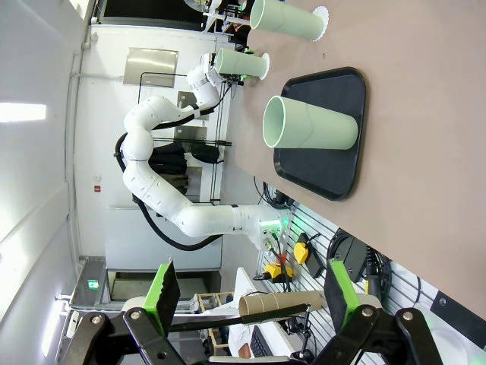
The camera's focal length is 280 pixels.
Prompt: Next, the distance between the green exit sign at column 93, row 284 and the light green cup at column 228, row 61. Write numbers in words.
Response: Four hundred sixty-five centimetres.

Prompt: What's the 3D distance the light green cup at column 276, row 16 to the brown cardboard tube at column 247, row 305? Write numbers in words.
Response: Seventy-two centimetres.

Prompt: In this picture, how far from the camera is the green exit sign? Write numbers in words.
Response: Four hundred twelve centimetres.

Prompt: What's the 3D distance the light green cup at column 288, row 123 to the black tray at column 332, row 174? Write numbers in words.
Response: Nineteen centimetres.

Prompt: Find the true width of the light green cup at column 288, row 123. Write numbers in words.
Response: Seven centimetres.

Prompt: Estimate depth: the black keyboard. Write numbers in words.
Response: One hundred four centimetres.

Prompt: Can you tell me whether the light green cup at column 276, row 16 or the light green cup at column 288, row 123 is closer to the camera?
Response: The light green cup at column 288, row 123.

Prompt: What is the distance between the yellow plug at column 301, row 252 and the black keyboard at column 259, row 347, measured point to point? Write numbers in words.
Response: Fifty-two centimetres.

